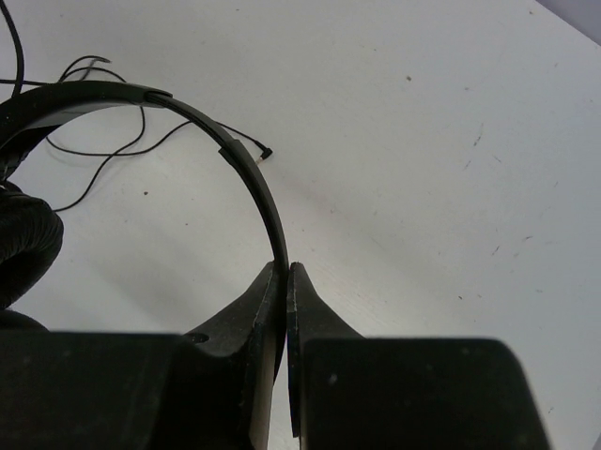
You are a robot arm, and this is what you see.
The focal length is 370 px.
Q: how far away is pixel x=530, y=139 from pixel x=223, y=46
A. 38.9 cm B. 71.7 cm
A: A.
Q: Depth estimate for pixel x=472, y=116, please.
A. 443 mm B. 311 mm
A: A.
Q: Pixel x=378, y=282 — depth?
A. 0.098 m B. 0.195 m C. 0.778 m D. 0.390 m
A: D.
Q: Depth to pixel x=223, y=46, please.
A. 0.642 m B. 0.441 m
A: B.
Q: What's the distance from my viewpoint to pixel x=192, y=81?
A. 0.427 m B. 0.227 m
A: A.
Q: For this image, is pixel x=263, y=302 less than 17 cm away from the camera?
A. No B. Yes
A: B.
